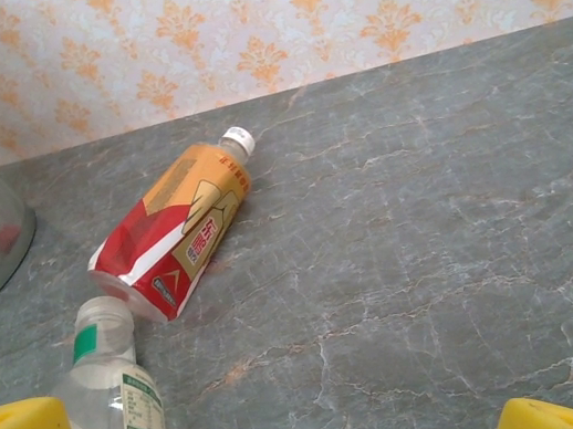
Question: How wide is the crushed red-labelled bottle at (150, 262) where the fingers would close on it?
Answer: about 6.9 centimetres

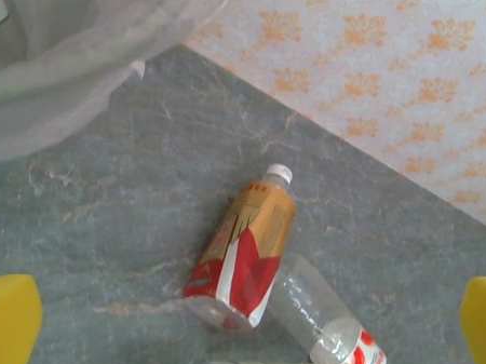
Question: How wide is the brown-and-red-labelled bottle at (231, 280) where the fingers would close on it?
Answer: about 6.7 centimetres

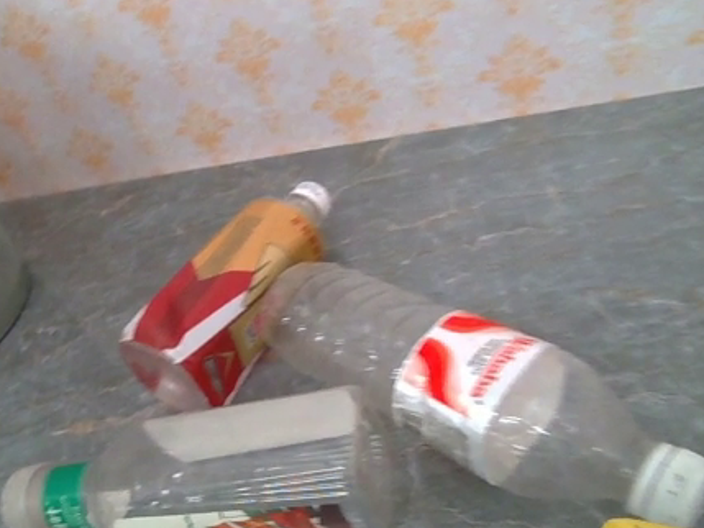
Question: How wide is the white-capped bottle at (514, 407) where the fingers would close on it?
Answer: about 6.3 centimetres

